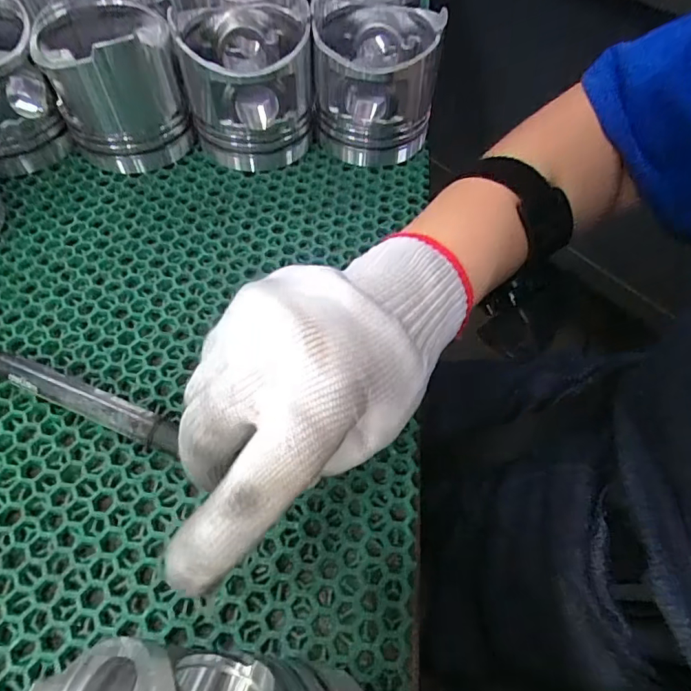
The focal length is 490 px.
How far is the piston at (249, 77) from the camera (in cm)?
36.4
